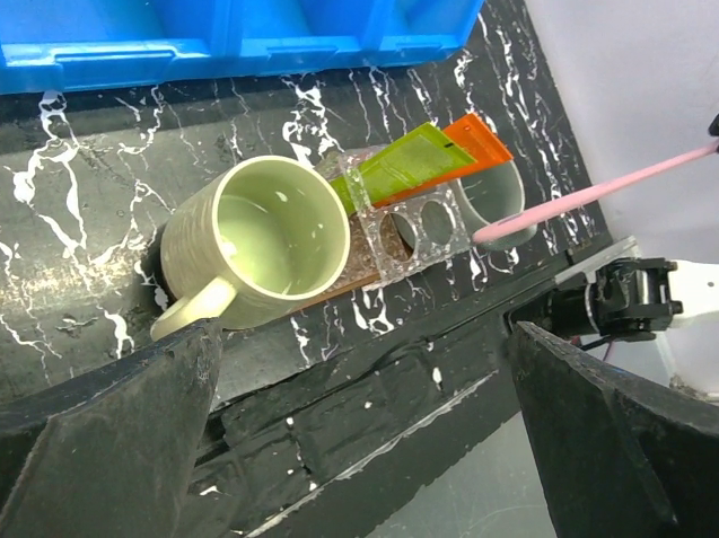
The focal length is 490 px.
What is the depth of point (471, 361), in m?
0.53
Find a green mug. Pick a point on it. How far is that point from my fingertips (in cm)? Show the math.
Where the fingertips would meet: at (363, 330), depth: about 14.9 cm
Green mug: at (255, 239), depth: about 36.3 cm
Ahead = object depth - fingertip depth = 36.3 - 14.9 = 21.4 cm
Right of the fingertips: about -8.4 cm
Down from the fingertips: about -4.2 cm
Straight-line distance = sqrt(ahead^2 + right^2 + down^2) = sqrt(21.4^2 + (-8.4)^2 + (-4.2)^2) = 23.4 cm
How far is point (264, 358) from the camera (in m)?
0.39
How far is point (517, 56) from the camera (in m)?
0.73
